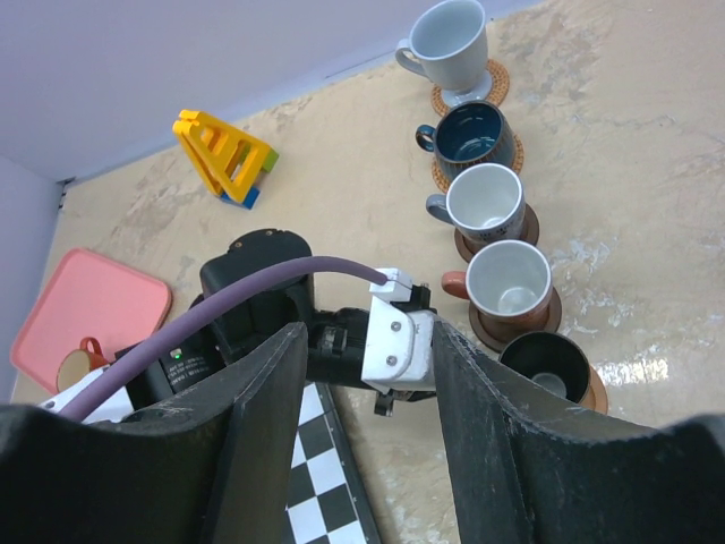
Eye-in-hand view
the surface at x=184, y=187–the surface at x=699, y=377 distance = 0.734 m
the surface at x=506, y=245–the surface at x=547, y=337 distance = 0.086 m
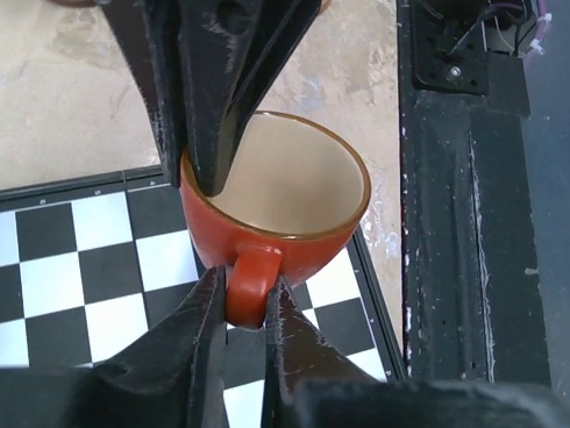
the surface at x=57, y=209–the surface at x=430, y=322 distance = 0.276 m
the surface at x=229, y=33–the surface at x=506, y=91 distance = 0.392 m
